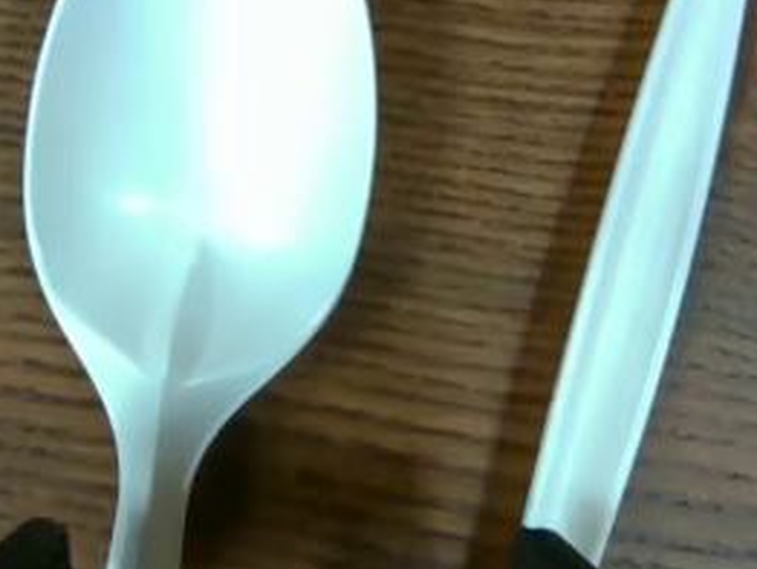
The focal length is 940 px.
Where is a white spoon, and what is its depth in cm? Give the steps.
Location: (200, 131)
Endpoints: (41, 280), (345, 280)
Size in the image = 345 - 41 = 304 px
Physical size ~ 3.3 cm
Distance = focal length * physical size / size in the image = 940 * 3.3 / 304 = 10.2 cm
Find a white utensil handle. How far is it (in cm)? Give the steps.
Location: (637, 270)
Endpoints: (597, 241), (689, 267)
Size in the image = sqrt((689 - 597)**2 + (267 - 241)**2) = 96 px
Physical size ~ 1.1 cm
Distance = focal length * physical size / size in the image = 940 * 1.1 / 96 = 10.8 cm
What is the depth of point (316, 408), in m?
0.112
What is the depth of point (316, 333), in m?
0.112
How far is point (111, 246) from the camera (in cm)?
10.1
